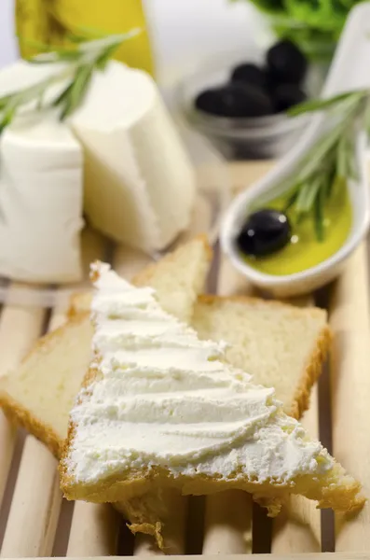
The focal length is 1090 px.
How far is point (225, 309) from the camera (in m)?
0.451
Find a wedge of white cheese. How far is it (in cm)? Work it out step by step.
Pixel: (132, 161)
Edges: (110, 63), (155, 248)
Apparent span = √((155 - 110)² + (248 - 63)²) = 190 px
Real span ≈ 8.4 cm
Depth = focal length × real span / apparent span = 1090 × 8.4 / 190 = 48.2 cm
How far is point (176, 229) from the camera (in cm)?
50.1
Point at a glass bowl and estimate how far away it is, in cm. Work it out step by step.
Pixel: (236, 128)
Edges: (178, 87), (297, 135)
Apparent span = √((297 - 178)² + (135 - 87)²) = 128 px
Real span ≈ 6.5 cm
Depth = focal length × real span / apparent span = 1090 × 6.5 / 128 = 55.4 cm
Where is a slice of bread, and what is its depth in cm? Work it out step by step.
Pixel: (183, 415)
Edges: (90, 368), (353, 508)
Apparent span = √((353 - 90)² + (508 - 368)²) = 298 px
Real span ≈ 10.3 cm
Depth = focal length × real span / apparent span = 1090 × 10.3 / 298 = 37.7 cm
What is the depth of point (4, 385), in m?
0.429
